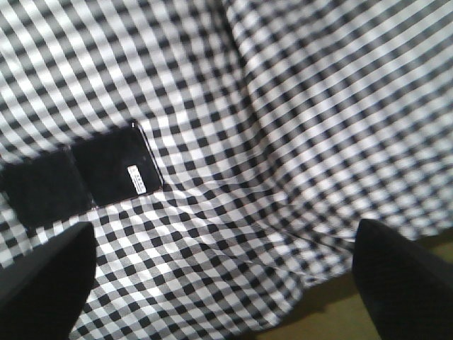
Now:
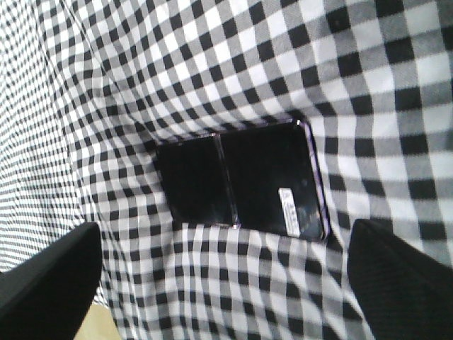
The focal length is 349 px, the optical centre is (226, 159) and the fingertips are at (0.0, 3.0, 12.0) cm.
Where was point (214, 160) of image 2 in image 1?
[66, 166]
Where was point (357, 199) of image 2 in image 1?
[175, 156]
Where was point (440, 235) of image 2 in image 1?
[213, 161]
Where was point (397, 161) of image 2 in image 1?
[190, 132]
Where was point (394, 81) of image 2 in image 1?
[181, 96]
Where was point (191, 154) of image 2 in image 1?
[41, 168]
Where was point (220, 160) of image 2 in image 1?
[72, 164]
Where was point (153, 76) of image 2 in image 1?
out of view
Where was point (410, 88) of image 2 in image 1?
[188, 98]
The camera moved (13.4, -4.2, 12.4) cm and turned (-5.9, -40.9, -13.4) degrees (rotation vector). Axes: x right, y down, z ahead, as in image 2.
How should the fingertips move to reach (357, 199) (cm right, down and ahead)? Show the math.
Same point in image 1: (175, 156)
Lens distortion: small
Corrected for the turn = (175, 156) rotated by (5.9, 40.9, 13.4) degrees = (455, 135)
Disparity in x = 455 − 357 = 98 px
Pixels from centre = 455 − 226 = 229 px
Depth = (focal length × move right − pixels from centre × move ahead) / disparity = (349 × 13.4 − 229 × 12.4) / 98 = (4676.6 − 2839.6) / 98 = 1837 / 98 = 18.7 cm
Right of the camera = (x − centre x) × depth / focal length = (357 − 226) × 18.7 / 349 = 7.0 cm
Down from the camera = (y − centre y) × depth / focal length = (199 − 159) × 18.7 / 349 = 2.1 cm
Offset = (right, down, depth) − fingertips = (7.0, 2.1, 18.7) − (0.0, 3.0, 12.0) = (7.0, -0.9, 6.7) cm
Is that point where the fingertips would close? no
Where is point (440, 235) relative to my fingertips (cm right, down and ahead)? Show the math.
Same point in image 1: (213, 161)
Lens distortion: small
Corrected for the turn = (213, 161) rotated by (5.9, 40.9, 13.4) degrees = (509, 151)
Disparity in y = 151 − 235 = -84 px
Pixels from centre = 151 − 159 = -8 px
Depth = (focal length × move down − pixels from centre × move ahead) / disparity = (349 × (-4.2) − (-8) × 12.4) / (-84) = (-1465.8 − (-99.2)) / (-84) = -1366.6 / (-84) = 16.3 cm
Right of the camera ≈ 9.8 cm
Down from the camera ≈ 3.5 cm
Offset = (right, down, depth) − fingertips = (9.8, 3.5, 16.3) − (0.0, 3.0, 12.0) = (9.8, 0.5, 4.3) cm
Is that point where the fingertips would close? no
